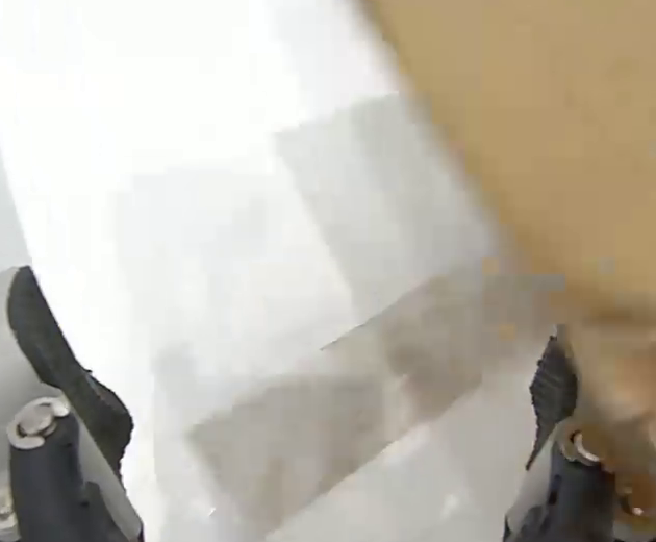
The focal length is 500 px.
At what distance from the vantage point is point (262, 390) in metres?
0.197

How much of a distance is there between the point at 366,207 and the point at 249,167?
0.193 feet

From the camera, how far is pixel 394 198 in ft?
0.795

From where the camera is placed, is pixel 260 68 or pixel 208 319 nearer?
pixel 208 319

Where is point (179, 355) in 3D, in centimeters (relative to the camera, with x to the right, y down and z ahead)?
(-5.9, 3.4, 19.7)

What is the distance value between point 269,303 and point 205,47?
0.150 m

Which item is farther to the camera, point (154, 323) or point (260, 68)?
point (260, 68)

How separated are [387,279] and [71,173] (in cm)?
15.4

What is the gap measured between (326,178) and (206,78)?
85mm

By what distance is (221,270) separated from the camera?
21.5cm

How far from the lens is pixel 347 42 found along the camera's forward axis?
279 millimetres

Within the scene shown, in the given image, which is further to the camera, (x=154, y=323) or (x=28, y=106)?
(x=28, y=106)

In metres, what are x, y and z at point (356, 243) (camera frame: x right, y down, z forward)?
(0.013, -0.012, 0.230)

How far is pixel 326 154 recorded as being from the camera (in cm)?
24.7

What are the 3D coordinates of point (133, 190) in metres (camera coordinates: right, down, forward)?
(-0.089, -0.037, 0.226)

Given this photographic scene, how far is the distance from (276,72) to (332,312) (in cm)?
13.6

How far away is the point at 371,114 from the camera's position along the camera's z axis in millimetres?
261

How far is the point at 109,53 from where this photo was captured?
10.18 inches

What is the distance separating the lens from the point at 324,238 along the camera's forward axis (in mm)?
228

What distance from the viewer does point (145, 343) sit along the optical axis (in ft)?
0.644

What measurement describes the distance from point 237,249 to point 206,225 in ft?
0.060
